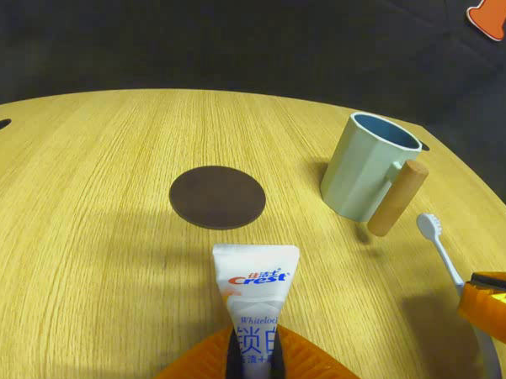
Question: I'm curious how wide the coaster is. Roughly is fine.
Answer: 100 mm

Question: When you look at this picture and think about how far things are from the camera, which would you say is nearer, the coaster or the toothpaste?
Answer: the toothpaste

